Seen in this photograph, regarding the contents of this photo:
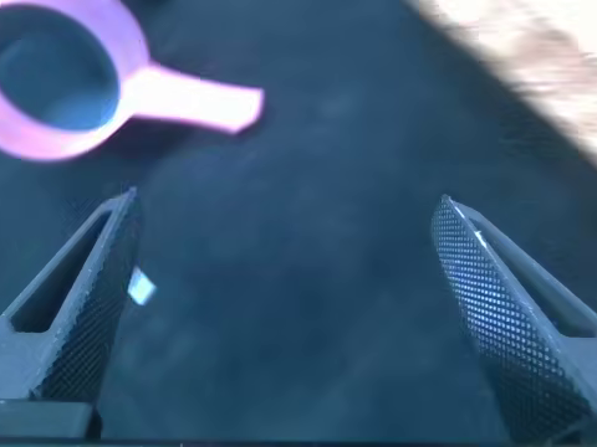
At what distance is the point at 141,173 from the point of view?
267mm

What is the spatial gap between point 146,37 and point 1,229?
0.17 m

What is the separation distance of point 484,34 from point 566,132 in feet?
0.26

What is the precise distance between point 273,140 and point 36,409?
0.737 ft

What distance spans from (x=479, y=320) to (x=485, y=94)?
205 millimetres

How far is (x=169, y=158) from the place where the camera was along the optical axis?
0.27 metres

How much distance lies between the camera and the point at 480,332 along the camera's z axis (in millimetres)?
110

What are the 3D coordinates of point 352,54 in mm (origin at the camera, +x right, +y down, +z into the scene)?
(35, -111, 270)

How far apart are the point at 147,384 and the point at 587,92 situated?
1.057ft

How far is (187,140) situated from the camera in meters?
0.27

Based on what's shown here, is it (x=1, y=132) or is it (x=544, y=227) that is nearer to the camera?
(x=1, y=132)

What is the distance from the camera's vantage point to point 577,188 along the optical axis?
0.884 feet

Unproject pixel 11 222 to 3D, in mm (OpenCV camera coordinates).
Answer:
(-203, -1, 266)

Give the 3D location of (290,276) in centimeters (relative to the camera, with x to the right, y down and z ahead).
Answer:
(-0.6, 3.5, 26.7)

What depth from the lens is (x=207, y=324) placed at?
0.27 metres

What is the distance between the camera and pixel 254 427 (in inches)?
10.39

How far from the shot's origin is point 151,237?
267mm

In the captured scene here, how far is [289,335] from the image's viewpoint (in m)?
0.27

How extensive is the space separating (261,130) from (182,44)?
0.08m

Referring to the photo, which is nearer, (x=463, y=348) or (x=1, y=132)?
(x=1, y=132)
